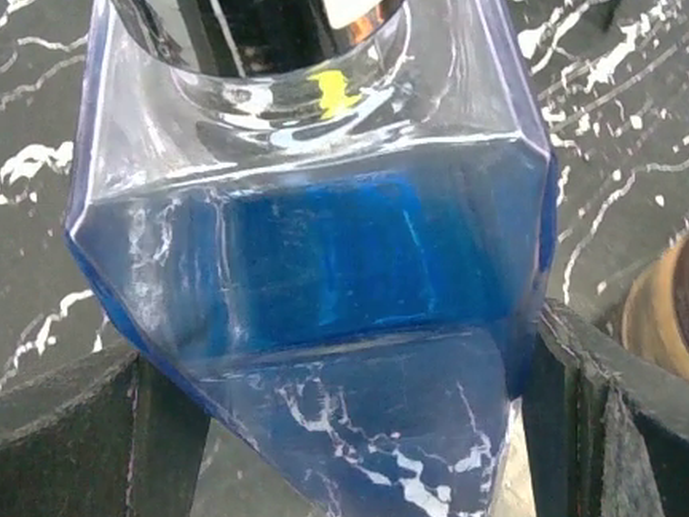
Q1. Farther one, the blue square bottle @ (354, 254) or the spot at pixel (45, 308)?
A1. The spot at pixel (45, 308) lies farther out.

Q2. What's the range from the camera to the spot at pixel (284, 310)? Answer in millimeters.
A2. About 91mm.

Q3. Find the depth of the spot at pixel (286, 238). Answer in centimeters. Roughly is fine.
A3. About 8cm.

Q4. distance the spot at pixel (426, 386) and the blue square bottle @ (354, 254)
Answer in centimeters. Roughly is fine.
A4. Close to 3cm.

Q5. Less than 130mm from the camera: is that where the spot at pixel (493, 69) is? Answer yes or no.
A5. yes

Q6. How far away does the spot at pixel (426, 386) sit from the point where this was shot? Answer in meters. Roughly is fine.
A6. The depth is 0.11m.

